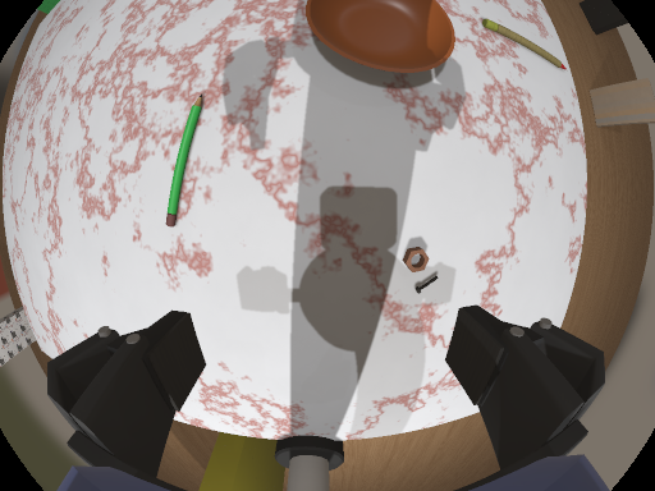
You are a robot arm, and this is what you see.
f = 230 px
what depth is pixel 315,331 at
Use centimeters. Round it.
Roughly 18 cm.
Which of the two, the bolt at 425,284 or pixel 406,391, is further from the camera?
Pixel 406,391.
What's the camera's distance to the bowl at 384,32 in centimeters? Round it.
Roughly 12 cm.
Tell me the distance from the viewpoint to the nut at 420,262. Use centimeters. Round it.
Roughly 16 cm.
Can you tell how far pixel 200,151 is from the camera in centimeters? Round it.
Roughly 15 cm.
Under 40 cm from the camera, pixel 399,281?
Yes.
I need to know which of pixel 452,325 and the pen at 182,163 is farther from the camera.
Pixel 452,325.
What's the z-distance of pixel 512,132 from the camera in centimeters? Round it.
Roughly 14 cm.
